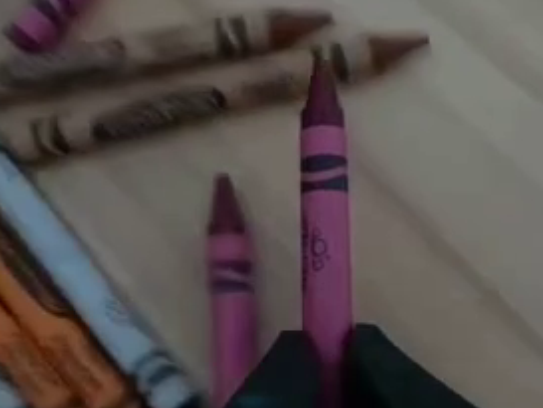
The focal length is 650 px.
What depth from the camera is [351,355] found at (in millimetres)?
95

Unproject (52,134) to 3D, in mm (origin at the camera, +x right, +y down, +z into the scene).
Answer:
(-46, -14, 136)

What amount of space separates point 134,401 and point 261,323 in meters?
0.029

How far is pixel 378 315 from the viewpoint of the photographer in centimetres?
12.9

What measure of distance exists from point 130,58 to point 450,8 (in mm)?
69

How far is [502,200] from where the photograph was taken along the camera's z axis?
0.132 metres

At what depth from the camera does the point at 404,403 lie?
0.248 ft

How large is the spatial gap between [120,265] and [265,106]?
46mm

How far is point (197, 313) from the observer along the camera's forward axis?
0.132 metres

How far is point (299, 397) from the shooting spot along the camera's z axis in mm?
77

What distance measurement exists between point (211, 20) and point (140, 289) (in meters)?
0.059

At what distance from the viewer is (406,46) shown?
0.137m

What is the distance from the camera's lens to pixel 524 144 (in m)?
0.134

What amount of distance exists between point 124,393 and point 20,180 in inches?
1.95

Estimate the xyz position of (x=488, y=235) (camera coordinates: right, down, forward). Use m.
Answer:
(0.044, 0.007, 0.130)

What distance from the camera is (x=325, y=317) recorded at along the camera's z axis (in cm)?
10.0

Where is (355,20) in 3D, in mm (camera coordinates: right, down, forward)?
(18, -40, 144)

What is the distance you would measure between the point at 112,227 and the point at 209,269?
0.082 ft
